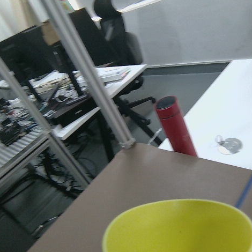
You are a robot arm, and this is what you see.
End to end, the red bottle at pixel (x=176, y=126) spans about 15.9cm.
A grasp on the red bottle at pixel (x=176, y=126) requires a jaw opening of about 5.7cm.
